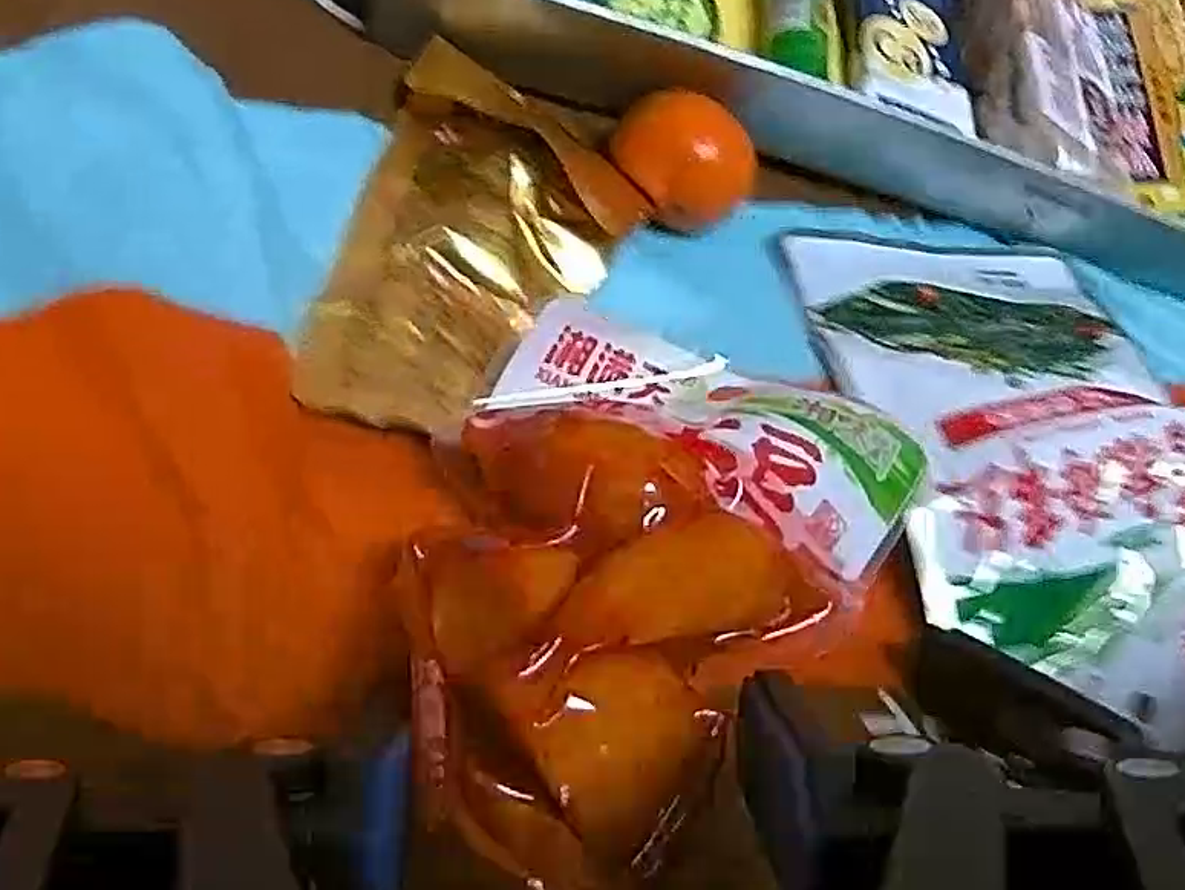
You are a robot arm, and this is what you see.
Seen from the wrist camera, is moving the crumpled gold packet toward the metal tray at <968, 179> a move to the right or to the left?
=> right
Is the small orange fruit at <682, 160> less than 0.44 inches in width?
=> no
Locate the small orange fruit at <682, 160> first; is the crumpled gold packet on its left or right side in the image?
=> left
